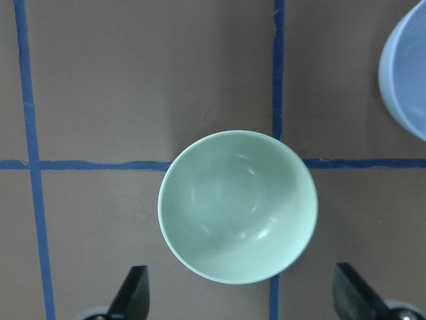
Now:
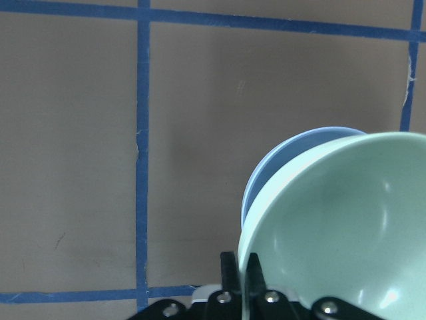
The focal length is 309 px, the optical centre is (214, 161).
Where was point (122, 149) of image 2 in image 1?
[262, 28]
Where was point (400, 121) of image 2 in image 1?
out of view
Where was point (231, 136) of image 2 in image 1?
[360, 12]
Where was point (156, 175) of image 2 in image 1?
[291, 52]
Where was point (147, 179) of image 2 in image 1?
[283, 56]
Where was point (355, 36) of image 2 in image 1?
out of view
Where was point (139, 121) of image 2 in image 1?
[277, 0]
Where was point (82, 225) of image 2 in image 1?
[226, 100]
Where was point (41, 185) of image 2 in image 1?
[192, 64]
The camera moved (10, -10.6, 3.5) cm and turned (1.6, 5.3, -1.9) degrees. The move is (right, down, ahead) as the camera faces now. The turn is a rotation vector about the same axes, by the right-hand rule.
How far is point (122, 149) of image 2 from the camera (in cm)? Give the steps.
Same point in image 1: (262, 28)
Lens distortion: small
With the camera's turn undone = (262, 28) rotated by (-1.6, -5.3, 1.9) degrees = (237, 41)
Shift in x = 237 - 122 = 115 px
Pixels from centre = 237 - 214 = 23 px
Depth = (focal length * move right - pixels from centre * move ahead) / shift = (309 * 10 - 23 * 3.5) / 115 = (3090 - 80.5) / 115 = 3009.5 / 115 = 26.2 cm
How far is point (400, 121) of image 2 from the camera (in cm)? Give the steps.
Same point in image 1: out of view, so can't triangulate
Depth ≈ 29.0 cm
